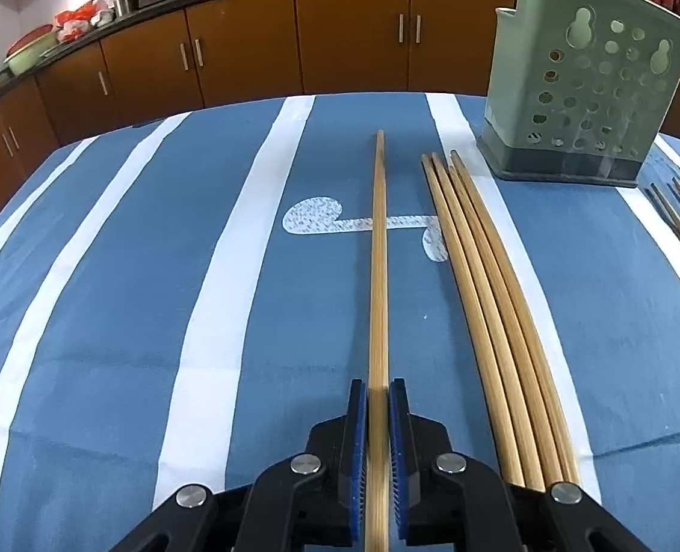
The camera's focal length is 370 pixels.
**Question:** When you look at this picture and think about how far things are from the camera, which would you say is nearer, the spot at pixel (x=340, y=113) or the single bamboo chopstick located at (x=377, y=269)? Format: JSON
**Answer:** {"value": "single bamboo chopstick located at (x=377, y=269)"}

**Question:** Which one is farther, camera-wise: the spot at pixel (x=194, y=117) or the green perforated utensil holder located at (x=584, y=81)? Format: JSON
**Answer:** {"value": "spot at pixel (x=194, y=117)"}

**Question:** How big is the depth gap between the spot at pixel (x=460, y=148) and the spot at pixel (x=639, y=394) (cm)? Format: JSON
**Answer:** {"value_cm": 13.6}

**Question:** How far away from the viewer does the spot at pixel (x=534, y=432) sit (cm)? Format: JSON
**Answer:** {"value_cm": 11.0}

**Question:** What's the camera's distance to the spot at pixel (x=497, y=103) (cm)? Format: JSON
**Answer:** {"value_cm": 20.8}

